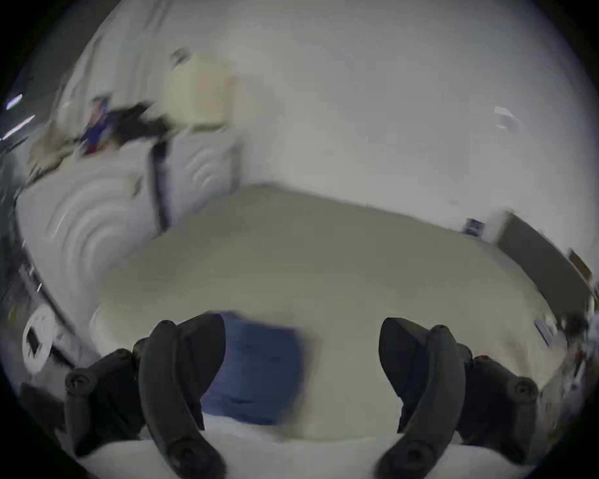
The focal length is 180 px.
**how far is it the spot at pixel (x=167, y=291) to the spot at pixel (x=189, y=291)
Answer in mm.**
roughly 64 mm

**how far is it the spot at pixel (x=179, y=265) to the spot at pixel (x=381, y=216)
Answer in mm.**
roughly 1065 mm

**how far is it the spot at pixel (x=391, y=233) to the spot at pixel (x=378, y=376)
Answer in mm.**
roughly 718 mm

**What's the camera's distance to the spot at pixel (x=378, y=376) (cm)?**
roughly 28.0 cm

